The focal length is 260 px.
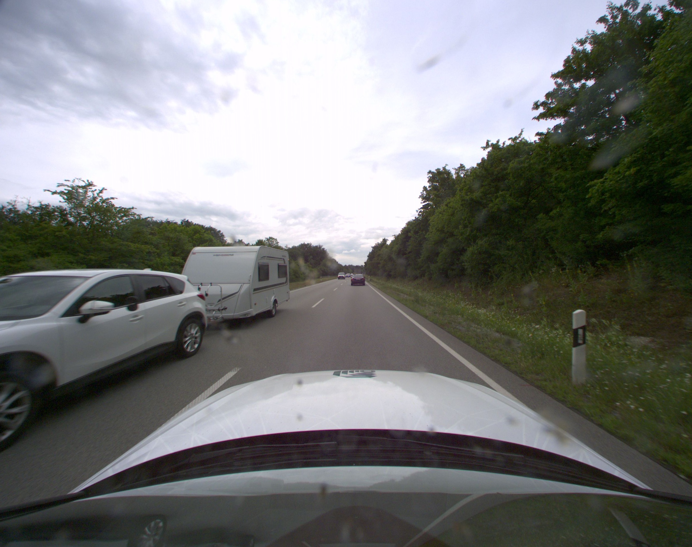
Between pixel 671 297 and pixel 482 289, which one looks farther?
pixel 482 289

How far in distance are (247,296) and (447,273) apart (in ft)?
52.9

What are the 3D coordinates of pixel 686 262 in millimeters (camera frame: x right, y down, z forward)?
(8101, -224, 6253)

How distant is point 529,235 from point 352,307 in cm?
939

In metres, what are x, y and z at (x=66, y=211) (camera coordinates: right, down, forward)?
(-20.48, -4.27, 18.64)

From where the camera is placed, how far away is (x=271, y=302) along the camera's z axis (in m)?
9.10

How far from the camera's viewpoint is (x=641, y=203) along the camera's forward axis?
7163mm

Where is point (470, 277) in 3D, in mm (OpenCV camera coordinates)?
(7929, 368, 17233)

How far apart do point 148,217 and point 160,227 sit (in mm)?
11225

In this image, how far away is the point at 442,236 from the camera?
70.6ft

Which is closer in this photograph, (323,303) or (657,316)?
(657,316)

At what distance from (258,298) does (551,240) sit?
12.8 m

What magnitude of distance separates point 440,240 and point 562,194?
1202 cm

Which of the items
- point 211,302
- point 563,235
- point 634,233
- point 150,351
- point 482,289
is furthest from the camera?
point 482,289

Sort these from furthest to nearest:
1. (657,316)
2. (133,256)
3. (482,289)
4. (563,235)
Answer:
(133,256)
(482,289)
(563,235)
(657,316)

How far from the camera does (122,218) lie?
2283 cm

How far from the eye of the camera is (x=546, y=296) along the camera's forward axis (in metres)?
9.94

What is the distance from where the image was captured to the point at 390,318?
8.76m

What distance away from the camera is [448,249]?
18.6m

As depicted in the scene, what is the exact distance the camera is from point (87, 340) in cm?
310

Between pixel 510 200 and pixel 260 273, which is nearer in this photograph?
pixel 260 273

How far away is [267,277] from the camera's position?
885cm

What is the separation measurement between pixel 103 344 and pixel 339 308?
855 centimetres
